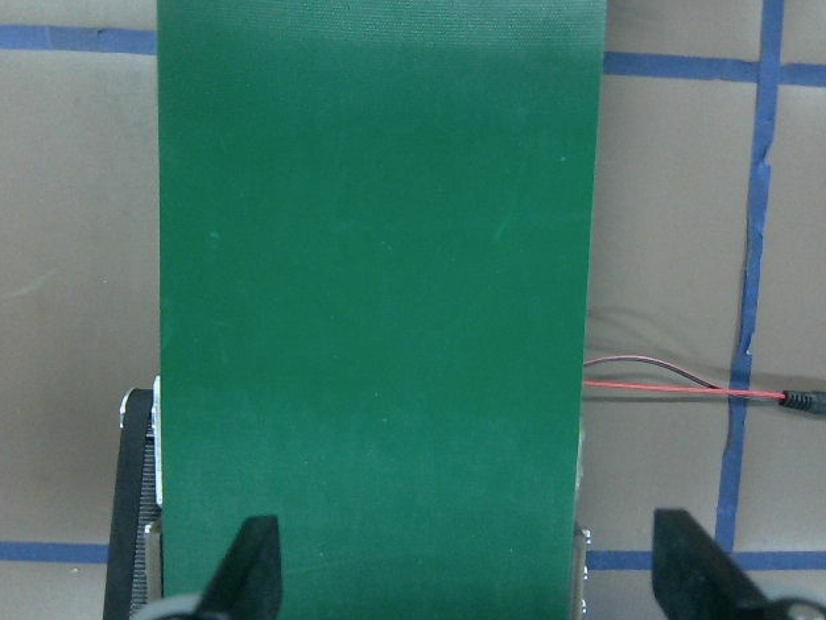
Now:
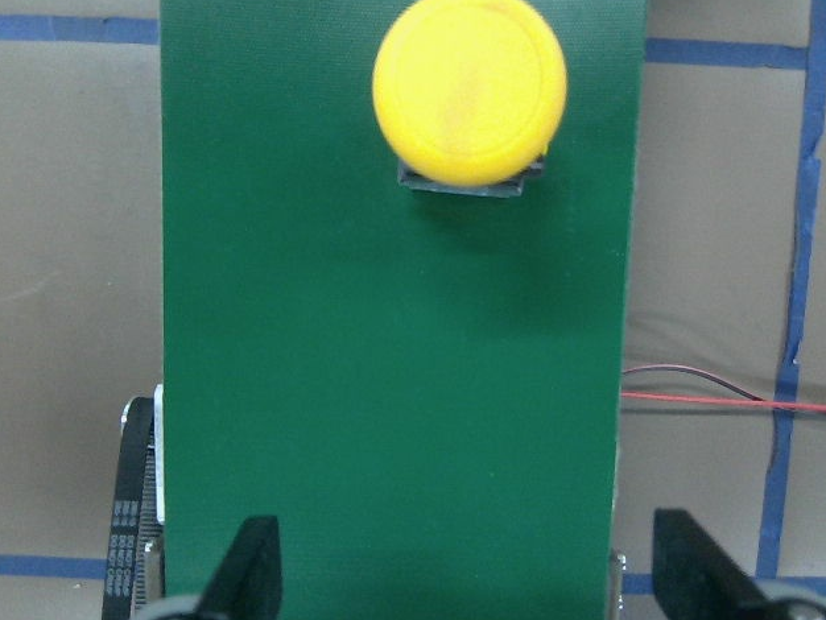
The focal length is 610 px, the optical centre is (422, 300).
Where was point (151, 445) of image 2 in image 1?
[149, 433]
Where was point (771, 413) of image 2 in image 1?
[726, 400]
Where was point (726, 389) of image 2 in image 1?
[683, 378]
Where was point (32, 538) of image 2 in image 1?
[31, 525]
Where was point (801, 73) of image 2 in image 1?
[753, 85]
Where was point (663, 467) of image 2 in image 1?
[627, 451]
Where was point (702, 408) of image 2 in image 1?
[663, 395]
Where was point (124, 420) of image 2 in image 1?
[123, 411]
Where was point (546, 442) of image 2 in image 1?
[515, 425]
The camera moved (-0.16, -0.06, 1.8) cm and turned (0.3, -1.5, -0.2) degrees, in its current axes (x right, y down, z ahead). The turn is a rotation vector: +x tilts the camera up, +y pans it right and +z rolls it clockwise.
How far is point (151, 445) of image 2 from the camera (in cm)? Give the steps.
Match in image 1: (149, 433)
Lens distortion: small
With the camera's turn undone = (149, 433) rotated by (-0.3, 1.5, 0.2) degrees = (167, 434)
Shift in x = 167 - 151 = 16 px
Pixels from centre = 167 - 422 = -255 px
Depth = (focal length * move right - pixels from centre * move ahead) / shift = (610 * (-0.16) - (-255) * 1.8) / 16 = (-97.6 - (-459)) / 16 = 361.4 / 16 = 22.6 cm
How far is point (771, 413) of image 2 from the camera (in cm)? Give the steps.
Match in image 1: (726, 400)
Lens distortion: small
With the camera's turn undone = (726, 400) rotated by (-0.3, 1.5, 0.2) degrees = (746, 406)
Shift in x = 746 - 771 = -25 px
Pixels from centre = 746 - 422 = 324 px
Depth = (focal length * move right - pixels from centre * move ahead) / shift = (610 * (-0.16) - 324 * 1.8) / (-25) = (-97.6 - 583.2) / (-25) = -680.8 / (-25) = 27.2 cm
